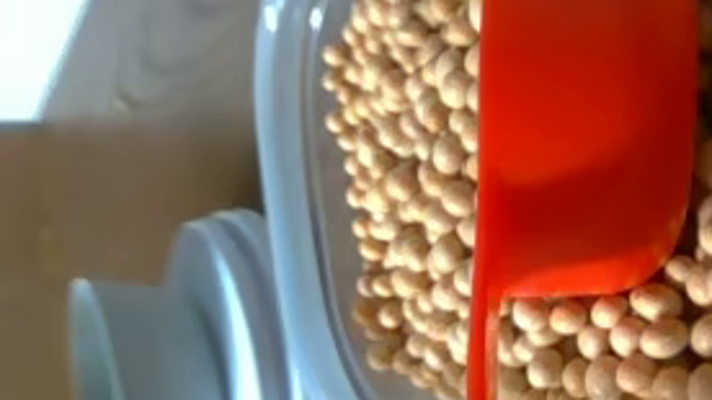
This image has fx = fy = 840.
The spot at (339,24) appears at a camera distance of 194 millimeters.
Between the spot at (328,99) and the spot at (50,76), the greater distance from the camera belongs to the spot at (50,76).
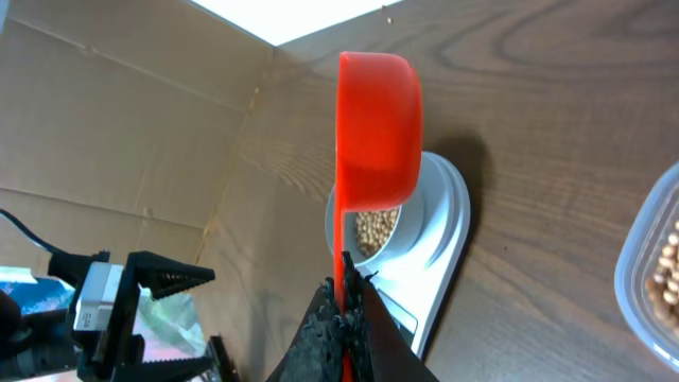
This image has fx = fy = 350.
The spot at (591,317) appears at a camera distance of 241 millimeters.
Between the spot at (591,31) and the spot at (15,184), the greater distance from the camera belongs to the spot at (15,184).
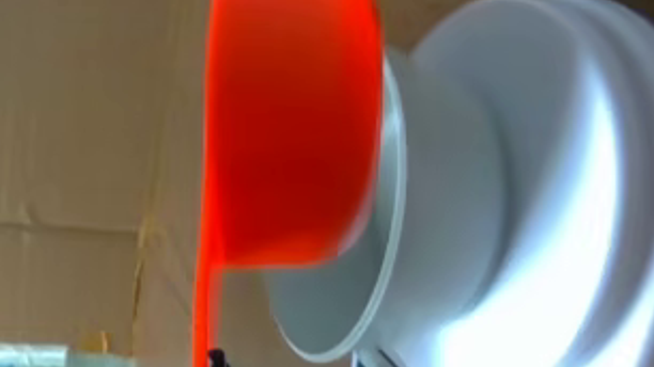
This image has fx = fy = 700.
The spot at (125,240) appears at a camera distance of 1025 millimeters.
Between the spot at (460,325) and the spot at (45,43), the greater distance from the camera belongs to the spot at (45,43).
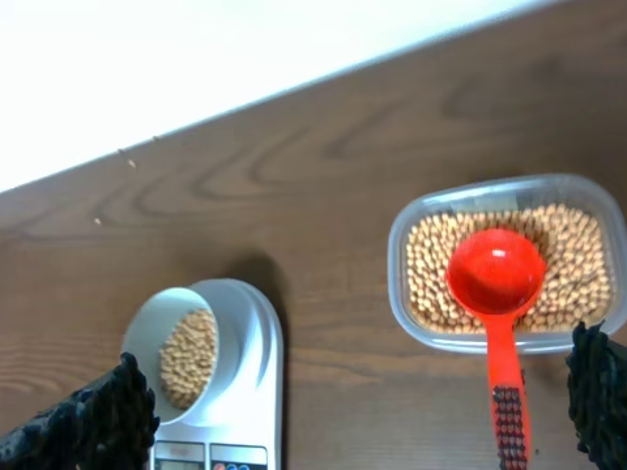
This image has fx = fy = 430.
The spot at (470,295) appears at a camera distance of 299 millimeters.
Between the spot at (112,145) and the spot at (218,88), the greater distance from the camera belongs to the spot at (112,145).
